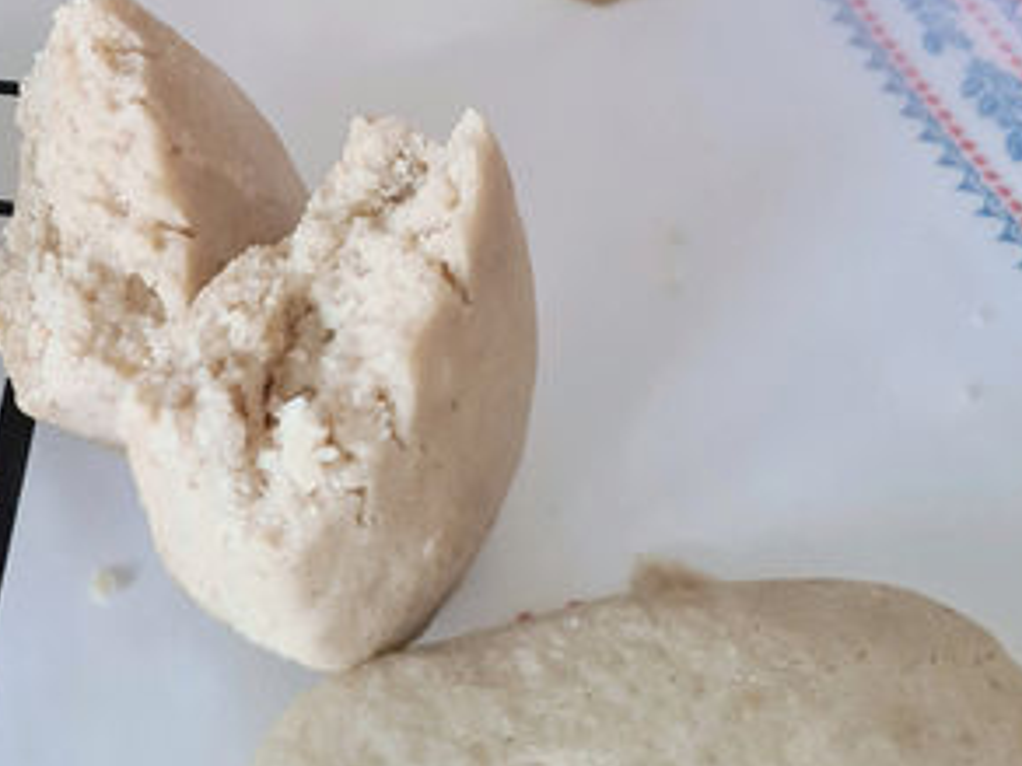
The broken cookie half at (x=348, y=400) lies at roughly 240 millimetres from the camera.
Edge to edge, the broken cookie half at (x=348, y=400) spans 31 millimetres.
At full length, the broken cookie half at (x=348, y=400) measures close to 49 millimetres.
